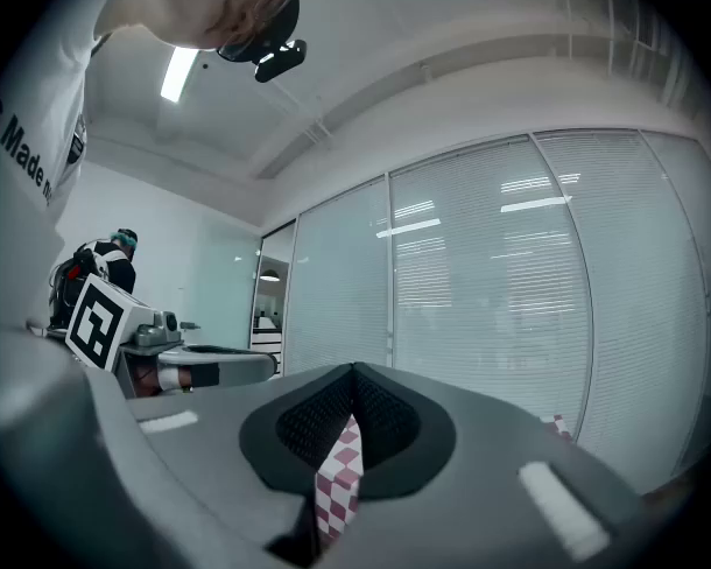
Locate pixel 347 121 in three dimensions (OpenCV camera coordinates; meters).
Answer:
(-0.120, -2.405, 2.037)

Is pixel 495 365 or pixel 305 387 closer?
pixel 305 387

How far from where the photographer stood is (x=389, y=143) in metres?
1.526

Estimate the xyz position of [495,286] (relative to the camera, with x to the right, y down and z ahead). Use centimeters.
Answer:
(81.0, 1.4, 85.6)

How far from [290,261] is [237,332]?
5.182 feet

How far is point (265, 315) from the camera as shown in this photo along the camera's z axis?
2.895 meters

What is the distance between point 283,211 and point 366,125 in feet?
5.598

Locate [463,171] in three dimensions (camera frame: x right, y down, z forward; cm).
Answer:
(79.7, -83.0, 104.2)

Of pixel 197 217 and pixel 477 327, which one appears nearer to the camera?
pixel 477 327

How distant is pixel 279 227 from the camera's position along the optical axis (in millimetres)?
2549

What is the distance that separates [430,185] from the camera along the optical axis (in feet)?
3.911

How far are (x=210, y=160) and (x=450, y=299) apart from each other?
4100 mm

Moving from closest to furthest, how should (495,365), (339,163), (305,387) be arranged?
1. (305,387)
2. (495,365)
3. (339,163)

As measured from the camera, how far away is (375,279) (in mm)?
1379

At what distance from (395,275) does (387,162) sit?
45.79 inches

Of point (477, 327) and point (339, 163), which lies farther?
point (339, 163)

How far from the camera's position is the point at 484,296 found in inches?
34.99

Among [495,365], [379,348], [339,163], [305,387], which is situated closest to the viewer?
[305,387]

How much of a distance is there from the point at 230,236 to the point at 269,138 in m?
1.738

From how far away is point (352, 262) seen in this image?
1.545 m

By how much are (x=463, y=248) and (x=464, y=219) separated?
20.8 centimetres

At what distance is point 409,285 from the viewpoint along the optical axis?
46.55 inches

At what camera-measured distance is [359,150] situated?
5.808 feet
